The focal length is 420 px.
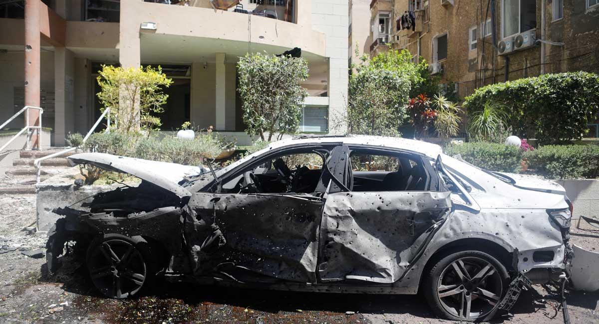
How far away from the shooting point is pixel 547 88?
10.7 meters

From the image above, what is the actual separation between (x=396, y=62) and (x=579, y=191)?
15.5 m

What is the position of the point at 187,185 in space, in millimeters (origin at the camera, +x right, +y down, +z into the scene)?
(-1162, 242, 4340)

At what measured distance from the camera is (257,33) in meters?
12.7

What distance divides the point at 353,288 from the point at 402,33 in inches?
1063

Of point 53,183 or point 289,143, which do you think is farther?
point 53,183

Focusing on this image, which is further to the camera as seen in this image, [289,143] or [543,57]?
[543,57]

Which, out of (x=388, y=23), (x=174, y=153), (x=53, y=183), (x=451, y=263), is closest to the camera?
(x=451, y=263)

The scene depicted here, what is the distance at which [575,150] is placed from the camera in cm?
810

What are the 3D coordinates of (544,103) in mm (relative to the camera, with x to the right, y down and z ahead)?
(6284, -1502, 10672)

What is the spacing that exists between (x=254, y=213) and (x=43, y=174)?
8.69m

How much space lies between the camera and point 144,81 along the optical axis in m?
10.1

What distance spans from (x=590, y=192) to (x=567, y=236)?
16.3 feet

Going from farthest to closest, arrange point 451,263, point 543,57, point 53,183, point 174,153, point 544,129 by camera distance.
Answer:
point 543,57 → point 544,129 → point 174,153 → point 53,183 → point 451,263

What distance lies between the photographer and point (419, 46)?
82.2 feet

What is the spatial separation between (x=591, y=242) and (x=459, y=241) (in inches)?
157

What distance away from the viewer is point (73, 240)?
457 centimetres

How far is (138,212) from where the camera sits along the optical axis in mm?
4277

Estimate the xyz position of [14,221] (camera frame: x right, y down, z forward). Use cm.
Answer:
(-515, 108, 752)

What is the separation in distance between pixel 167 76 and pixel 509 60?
1435 centimetres

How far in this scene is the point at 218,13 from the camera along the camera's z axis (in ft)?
40.2

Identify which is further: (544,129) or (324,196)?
(544,129)

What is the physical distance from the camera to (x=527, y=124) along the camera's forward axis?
1179 cm
